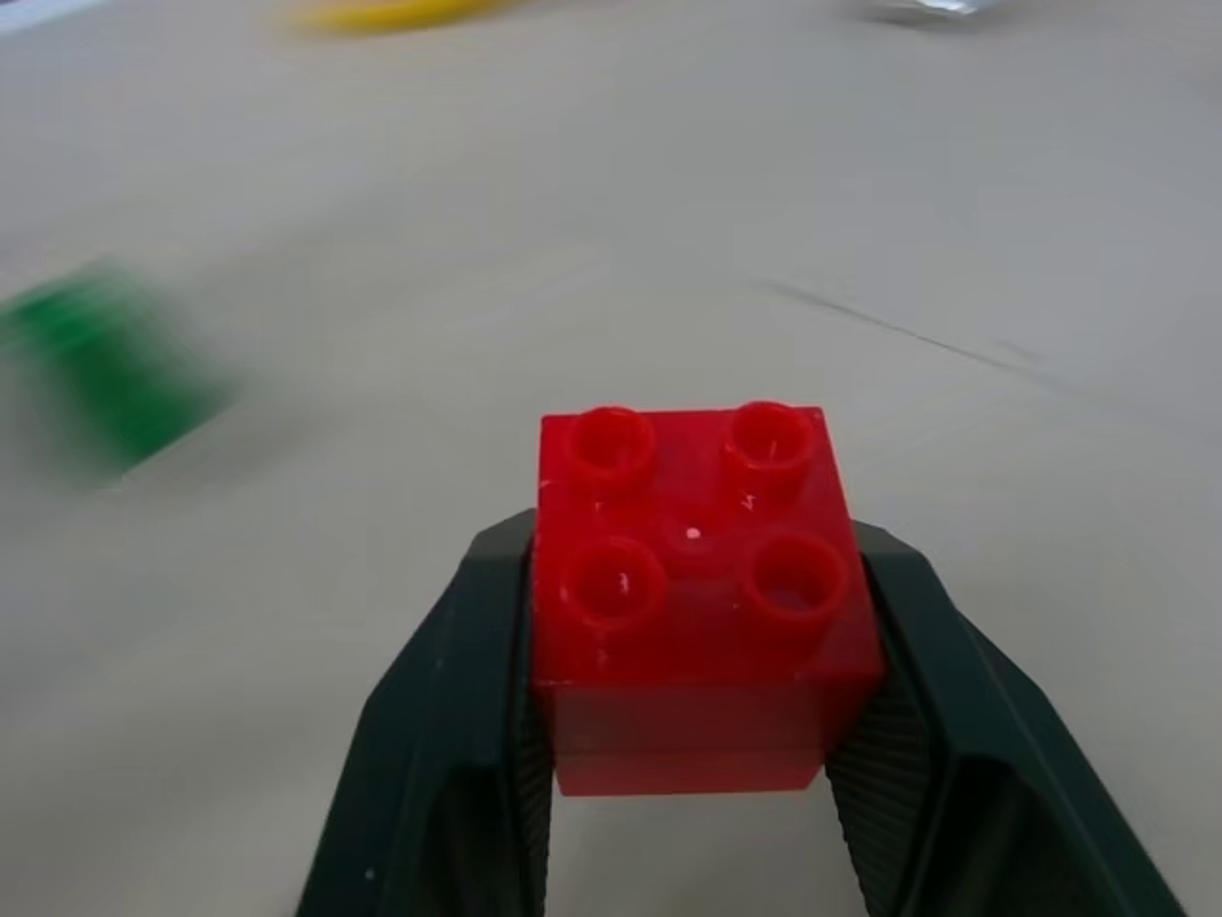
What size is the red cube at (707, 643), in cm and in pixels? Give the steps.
Physical size ≈ 4.1 cm
Endpoints: (701, 411), (711, 791)
Apparent size = √((711 - 701)² + (791 - 411)²) = 380 px
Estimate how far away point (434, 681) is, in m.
0.061
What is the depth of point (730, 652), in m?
0.065
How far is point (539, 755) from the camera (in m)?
0.067
